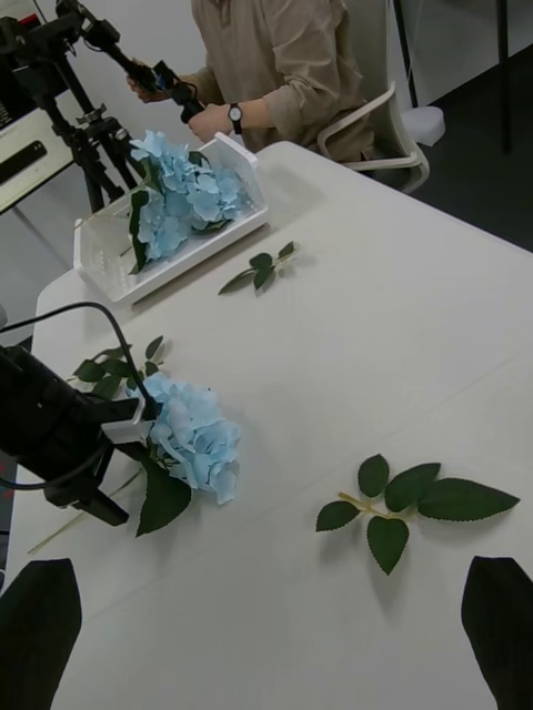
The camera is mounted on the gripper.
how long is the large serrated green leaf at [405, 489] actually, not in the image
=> It comes to about 0.055 m.
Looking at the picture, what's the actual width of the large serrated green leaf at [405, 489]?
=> Roughly 0.027 m.
